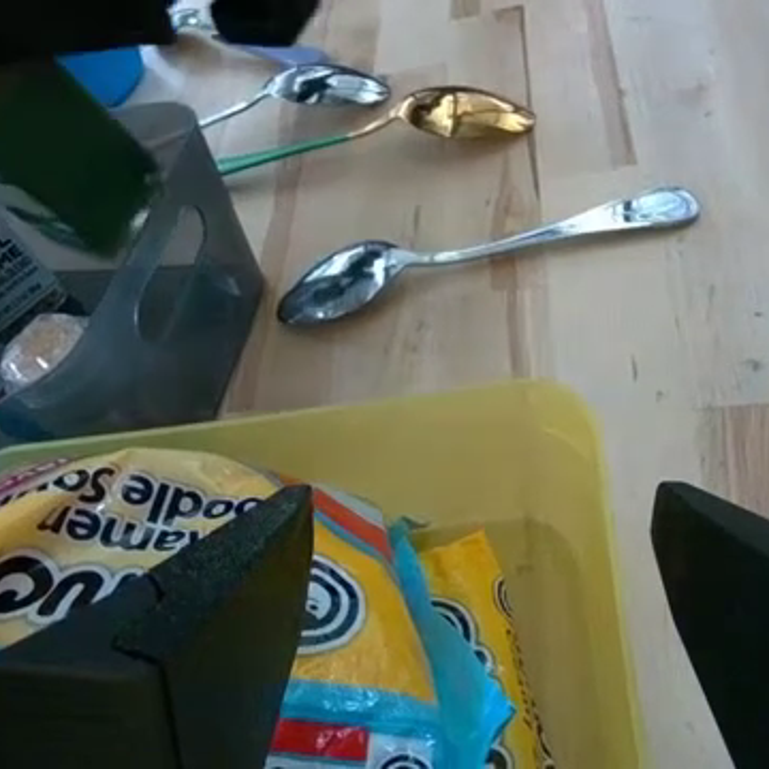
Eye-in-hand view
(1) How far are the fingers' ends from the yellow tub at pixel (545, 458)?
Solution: 3.4 inches
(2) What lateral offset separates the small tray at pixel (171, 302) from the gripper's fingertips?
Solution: left: 4.0 inches
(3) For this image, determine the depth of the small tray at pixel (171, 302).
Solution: 9.9 inches
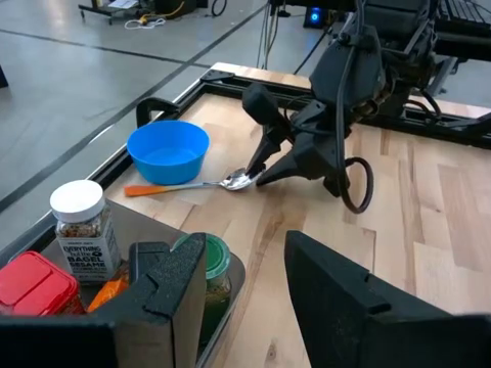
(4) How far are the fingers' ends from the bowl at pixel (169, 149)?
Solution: 17.1 inches
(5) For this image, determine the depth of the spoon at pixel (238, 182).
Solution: 18.7 inches
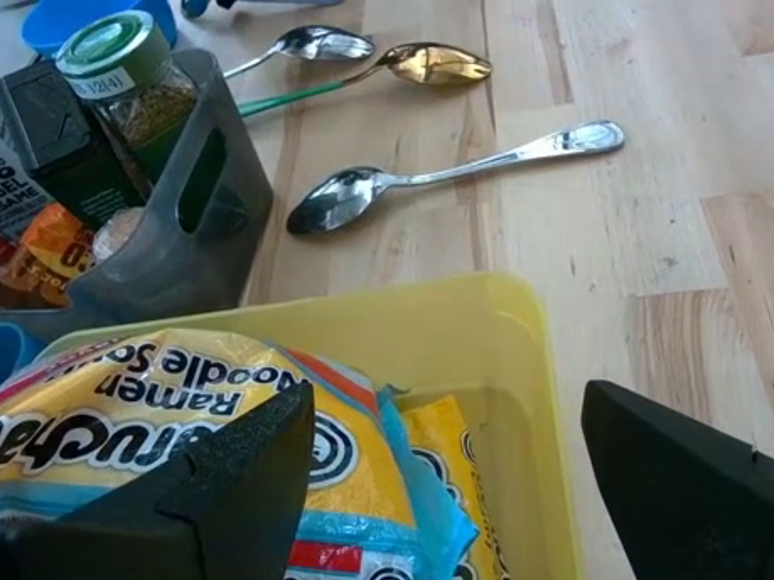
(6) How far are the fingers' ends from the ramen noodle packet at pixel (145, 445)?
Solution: 2.9 inches
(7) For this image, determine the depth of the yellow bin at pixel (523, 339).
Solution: 7.3 inches
